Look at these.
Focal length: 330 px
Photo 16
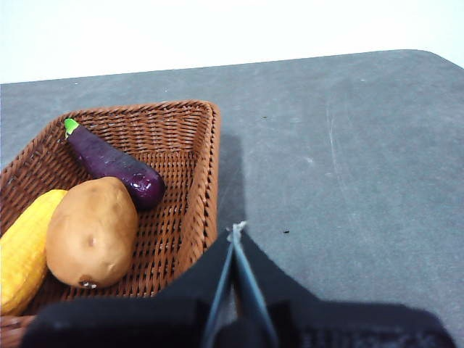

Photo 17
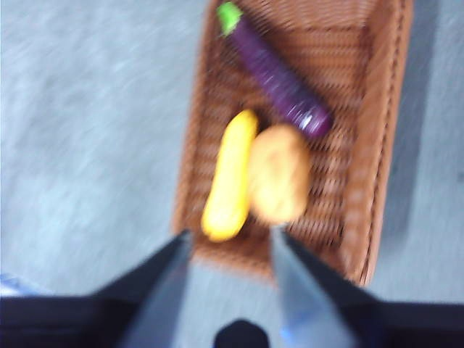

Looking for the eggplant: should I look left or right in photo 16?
left

